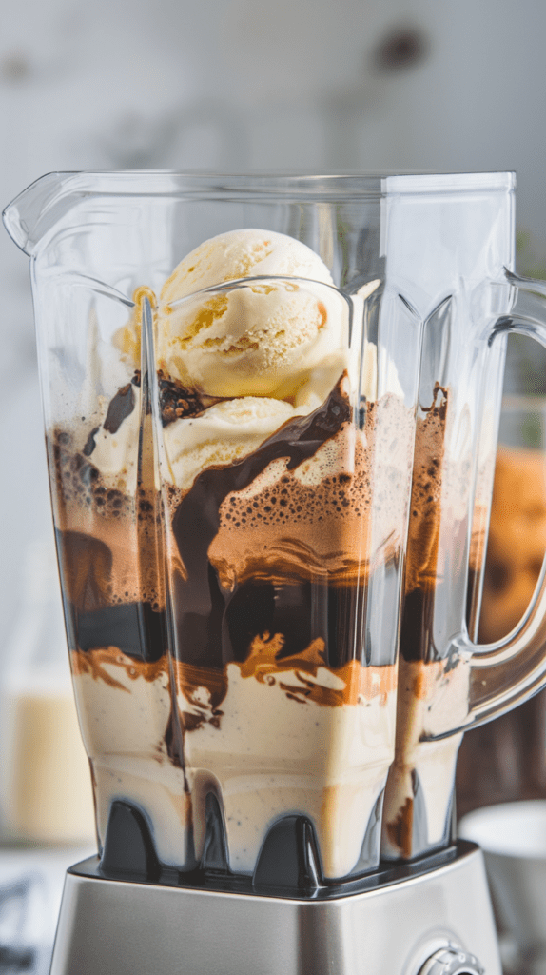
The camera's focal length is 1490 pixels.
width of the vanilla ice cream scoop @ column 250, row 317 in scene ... 5.7 centimetres
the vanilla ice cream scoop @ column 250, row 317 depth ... 45.0 centimetres
